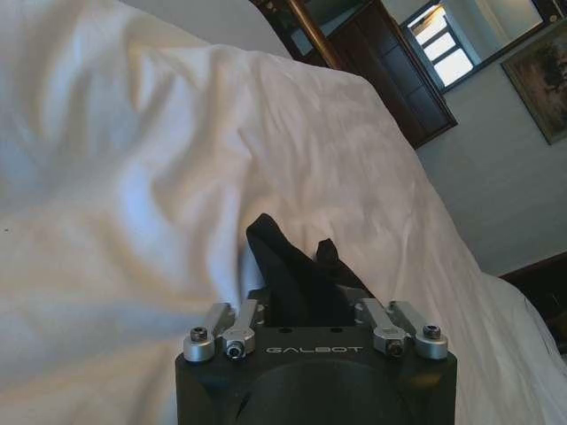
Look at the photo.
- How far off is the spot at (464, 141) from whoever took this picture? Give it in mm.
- 3045 millimeters.
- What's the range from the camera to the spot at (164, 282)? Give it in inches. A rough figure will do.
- Roughly 8 inches from the viewpoint.
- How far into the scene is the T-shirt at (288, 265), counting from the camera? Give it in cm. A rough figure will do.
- The depth is 24 centimeters.
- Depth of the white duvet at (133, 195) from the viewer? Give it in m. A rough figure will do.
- About 0.22 meters.
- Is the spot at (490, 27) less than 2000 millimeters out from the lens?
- No.
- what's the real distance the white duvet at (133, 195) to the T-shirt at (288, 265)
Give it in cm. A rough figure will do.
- It comes to 11 centimeters.
